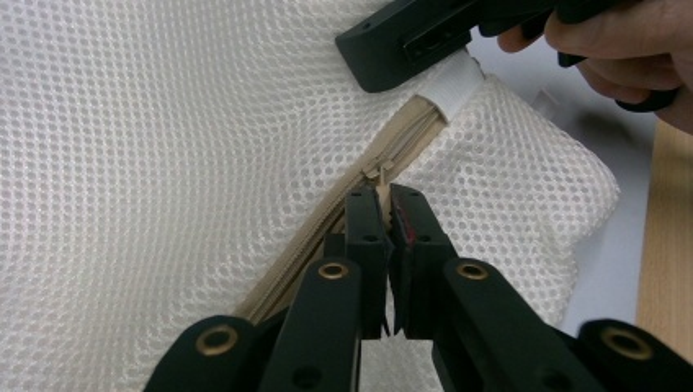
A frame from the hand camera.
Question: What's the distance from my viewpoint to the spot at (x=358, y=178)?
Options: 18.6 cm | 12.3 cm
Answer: 12.3 cm

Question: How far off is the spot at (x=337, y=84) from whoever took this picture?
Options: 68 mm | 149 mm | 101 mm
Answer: 149 mm

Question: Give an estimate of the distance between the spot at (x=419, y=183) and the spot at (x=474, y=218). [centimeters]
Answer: 2.4 cm

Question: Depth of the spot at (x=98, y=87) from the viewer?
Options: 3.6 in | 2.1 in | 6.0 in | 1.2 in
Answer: 6.0 in

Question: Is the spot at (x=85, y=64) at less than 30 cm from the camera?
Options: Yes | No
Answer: Yes

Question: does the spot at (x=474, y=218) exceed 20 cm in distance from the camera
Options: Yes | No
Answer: No

